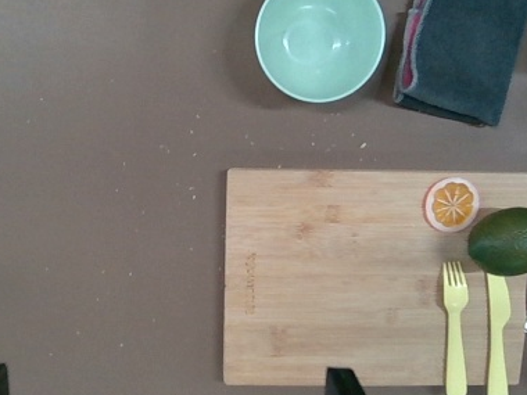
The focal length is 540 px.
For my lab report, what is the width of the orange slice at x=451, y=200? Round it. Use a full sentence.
In reality, the orange slice at x=451, y=200 is 2 in wide.
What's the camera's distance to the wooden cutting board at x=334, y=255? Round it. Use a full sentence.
Measured from the camera, the wooden cutting board at x=334, y=255 is 22 in away.
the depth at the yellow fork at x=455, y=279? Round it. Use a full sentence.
From the lens, the yellow fork at x=455, y=279 is about 22 in away.
